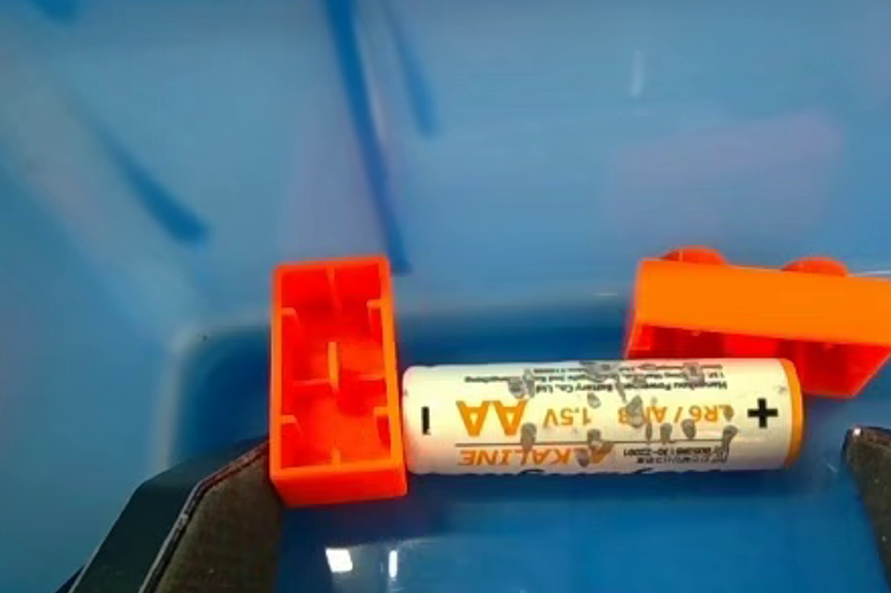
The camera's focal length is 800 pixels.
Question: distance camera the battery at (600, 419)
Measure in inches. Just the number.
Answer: 4.1

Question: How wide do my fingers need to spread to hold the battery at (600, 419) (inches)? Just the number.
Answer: 0.6

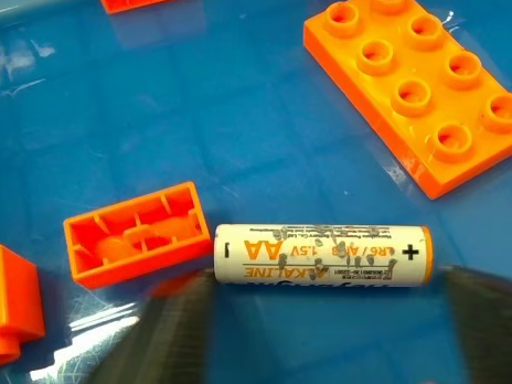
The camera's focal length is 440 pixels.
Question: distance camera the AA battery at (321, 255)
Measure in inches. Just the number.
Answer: 4.0

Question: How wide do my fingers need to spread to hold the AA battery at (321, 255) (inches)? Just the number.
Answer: 0.6

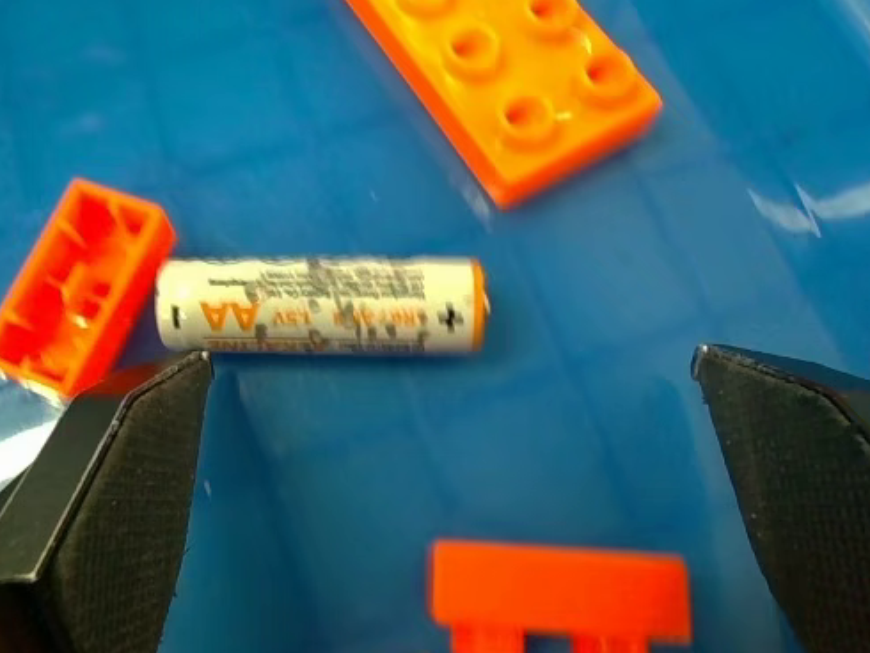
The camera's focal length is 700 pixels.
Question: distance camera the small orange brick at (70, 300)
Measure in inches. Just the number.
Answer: 4.3

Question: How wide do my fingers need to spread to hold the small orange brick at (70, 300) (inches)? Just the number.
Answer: 0.7

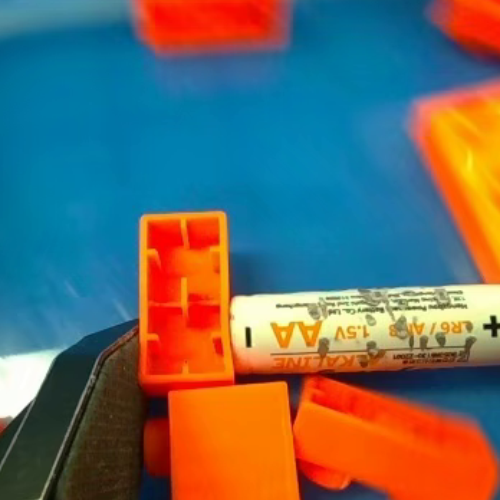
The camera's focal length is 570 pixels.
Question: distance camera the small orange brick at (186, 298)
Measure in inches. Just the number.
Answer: 3.8

